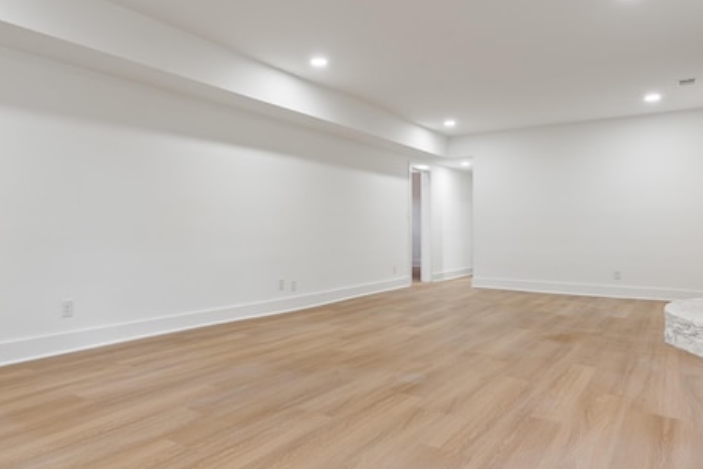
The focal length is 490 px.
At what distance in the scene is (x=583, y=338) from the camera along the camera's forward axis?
4430mm

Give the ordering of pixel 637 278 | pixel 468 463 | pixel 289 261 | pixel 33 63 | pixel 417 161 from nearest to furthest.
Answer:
pixel 468 463
pixel 33 63
pixel 289 261
pixel 637 278
pixel 417 161

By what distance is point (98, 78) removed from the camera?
3.91 meters

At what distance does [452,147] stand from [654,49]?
13.6ft

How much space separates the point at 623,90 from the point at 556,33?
7.24ft

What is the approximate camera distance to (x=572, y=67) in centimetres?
495

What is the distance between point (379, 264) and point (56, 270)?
4.72 meters

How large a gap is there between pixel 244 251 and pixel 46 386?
2.52 meters

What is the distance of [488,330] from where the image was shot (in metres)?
4.72

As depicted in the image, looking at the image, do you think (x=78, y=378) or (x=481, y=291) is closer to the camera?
(x=78, y=378)

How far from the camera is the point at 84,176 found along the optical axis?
12.5 ft

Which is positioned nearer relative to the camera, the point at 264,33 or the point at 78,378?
the point at 78,378

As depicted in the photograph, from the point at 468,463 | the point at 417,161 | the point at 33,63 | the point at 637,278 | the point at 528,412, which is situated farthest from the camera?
the point at 417,161

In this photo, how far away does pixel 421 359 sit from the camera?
367 cm

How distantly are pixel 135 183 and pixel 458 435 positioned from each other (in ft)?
10.9

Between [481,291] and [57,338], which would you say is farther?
[481,291]

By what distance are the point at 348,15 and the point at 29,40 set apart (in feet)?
7.46

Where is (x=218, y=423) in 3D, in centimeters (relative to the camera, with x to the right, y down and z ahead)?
(-66, 94, 240)

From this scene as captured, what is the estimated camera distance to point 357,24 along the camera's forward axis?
3904 millimetres

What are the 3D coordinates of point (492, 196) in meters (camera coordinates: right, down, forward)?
(2.30, -0.63, 8.13)

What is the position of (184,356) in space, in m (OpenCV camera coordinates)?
(-1.27, 0.91, 3.64)

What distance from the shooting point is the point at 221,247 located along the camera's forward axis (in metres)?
4.96

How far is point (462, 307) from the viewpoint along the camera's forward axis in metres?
6.08
